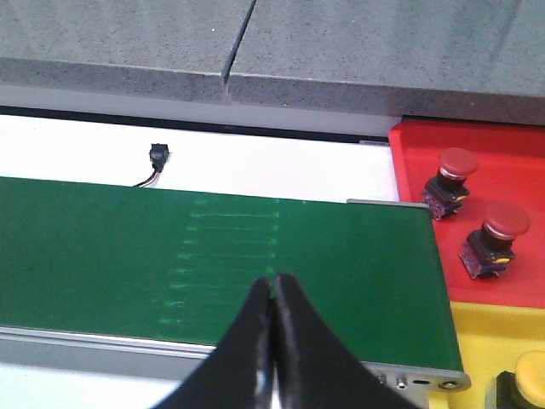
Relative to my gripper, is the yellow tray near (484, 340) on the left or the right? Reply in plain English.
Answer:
To grasp the yellow tray near (484, 340), the jaws have to slide right.
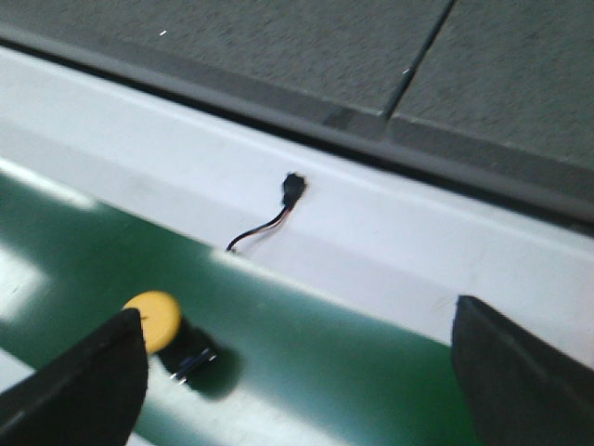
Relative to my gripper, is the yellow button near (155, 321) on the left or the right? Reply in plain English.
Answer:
To grasp the yellow button near (155, 321), the jaws have to slide left.
